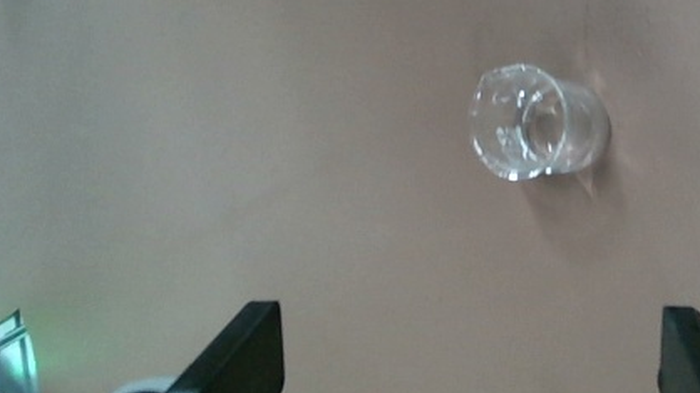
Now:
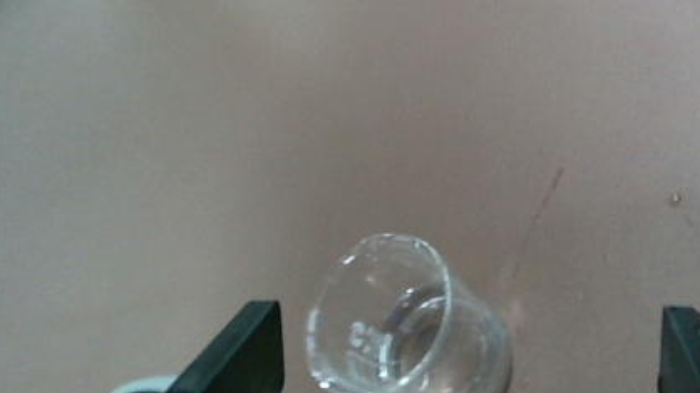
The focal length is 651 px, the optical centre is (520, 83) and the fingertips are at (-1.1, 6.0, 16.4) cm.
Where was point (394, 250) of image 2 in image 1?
[504, 77]
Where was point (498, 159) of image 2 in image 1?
out of view
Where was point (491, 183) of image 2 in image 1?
out of view
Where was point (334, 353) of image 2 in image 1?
[497, 154]
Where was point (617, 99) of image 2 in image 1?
out of view
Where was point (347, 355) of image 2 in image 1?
[502, 150]
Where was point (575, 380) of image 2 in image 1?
[654, 110]
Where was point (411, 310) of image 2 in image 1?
[525, 106]
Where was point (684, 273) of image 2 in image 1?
out of view
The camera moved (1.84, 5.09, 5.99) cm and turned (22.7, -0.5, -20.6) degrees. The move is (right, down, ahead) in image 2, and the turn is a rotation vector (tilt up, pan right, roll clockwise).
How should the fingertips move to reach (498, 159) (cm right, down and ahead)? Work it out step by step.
Match in image 1: out of view, so can't triangulate
Estimated depth ~ 28.2 cm
Right of the camera = (x - centre x) * depth / focal length = (498 - 520) * 28.2 / 651 = -1.0 cm
Down from the camera = (y - centre y) * depth / focal length = (159 - 83) * 28.2 / 651 = 3.3 cm
From the fingertips = (right, down, depth) - fingertips = (-1.0, 3.3, 28.2) - (-1.1, 6.0, 16.4) = (0.1, -2.7, 11.8) cm
Between the fingers? no
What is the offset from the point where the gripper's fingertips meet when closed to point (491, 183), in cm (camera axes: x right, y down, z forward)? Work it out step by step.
Match in image 1: out of view, so can't triangulate
Estimated depth ~ 27.6 cm
Right of the camera = (x - centre x) * depth / focal length = (491 - 520) * 27.6 / 651 = -1.2 cm
Down from the camera = (y - centre y) * depth / focal length = (183 - 83) * 27.6 / 651 = 4.2 cm
From the fingertips = (right, down, depth) - fingertips = (-1.2, 4.2, 27.6) - (-1.1, 6.0, 16.4) = (-0.1, -1.8, 11.2) cm
Between the fingers? no
